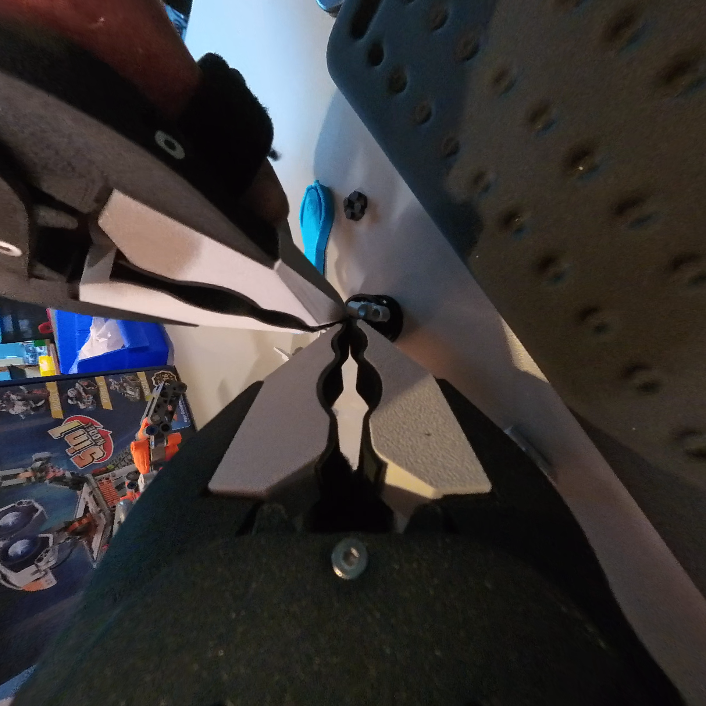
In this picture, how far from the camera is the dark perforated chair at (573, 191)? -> about 3.8 in
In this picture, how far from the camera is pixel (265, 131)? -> about 3.3 in
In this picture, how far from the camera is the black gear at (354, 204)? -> about 7.0 in
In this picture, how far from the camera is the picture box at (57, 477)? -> about 11.6 in
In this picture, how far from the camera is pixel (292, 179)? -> about 8.5 in
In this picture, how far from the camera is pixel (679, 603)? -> about 4.1 in
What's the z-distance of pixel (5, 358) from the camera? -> about 191.8 in
